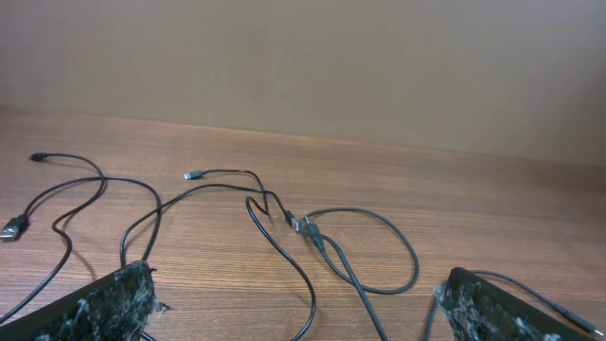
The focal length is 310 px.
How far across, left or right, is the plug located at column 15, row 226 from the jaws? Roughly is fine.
left by 0.29 m
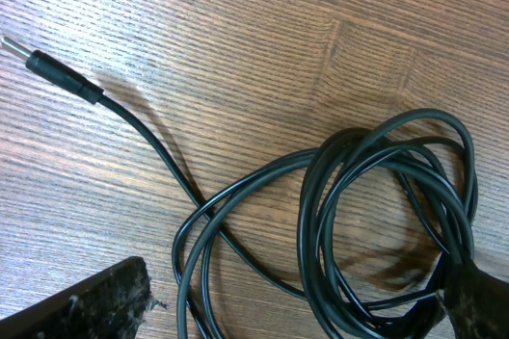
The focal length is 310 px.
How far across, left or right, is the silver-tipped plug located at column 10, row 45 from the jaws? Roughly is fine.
left by 0.11 m
